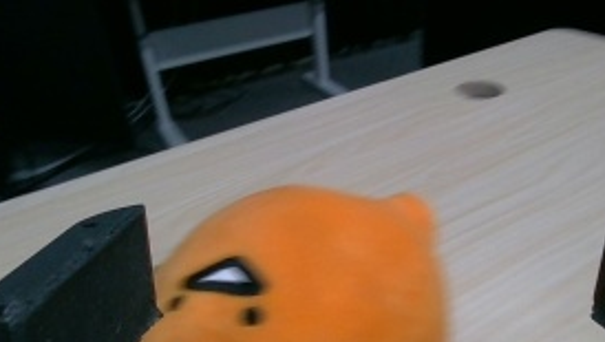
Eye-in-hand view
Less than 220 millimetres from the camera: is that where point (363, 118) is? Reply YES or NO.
NO.
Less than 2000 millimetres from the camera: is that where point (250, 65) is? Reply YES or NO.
NO.
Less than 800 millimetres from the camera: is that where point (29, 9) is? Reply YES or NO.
NO.
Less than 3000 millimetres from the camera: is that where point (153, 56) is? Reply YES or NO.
YES.
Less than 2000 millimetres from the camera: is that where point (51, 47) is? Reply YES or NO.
YES.
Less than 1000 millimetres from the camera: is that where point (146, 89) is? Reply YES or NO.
NO.
